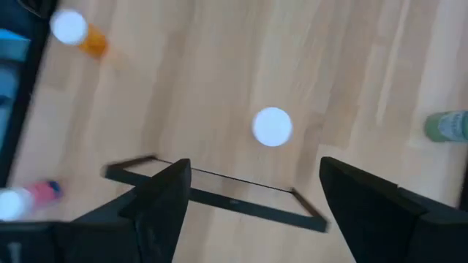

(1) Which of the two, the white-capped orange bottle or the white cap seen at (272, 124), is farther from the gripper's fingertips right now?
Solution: white-capped orange bottle
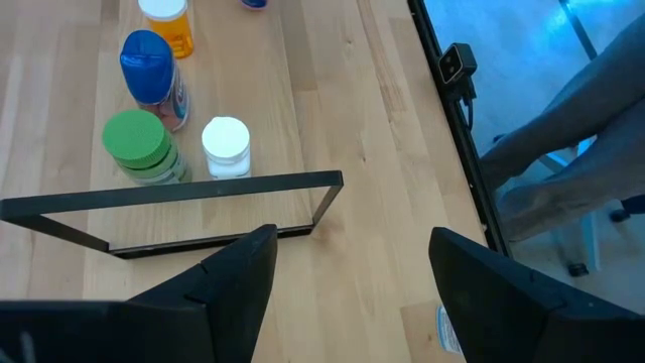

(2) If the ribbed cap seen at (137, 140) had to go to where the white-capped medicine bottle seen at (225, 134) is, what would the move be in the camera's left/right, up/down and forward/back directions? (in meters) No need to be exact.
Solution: right 0.06; up 0.01; forward 0.03
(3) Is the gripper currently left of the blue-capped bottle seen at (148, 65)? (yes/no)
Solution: No
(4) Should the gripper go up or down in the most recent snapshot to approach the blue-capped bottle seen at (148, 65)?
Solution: up
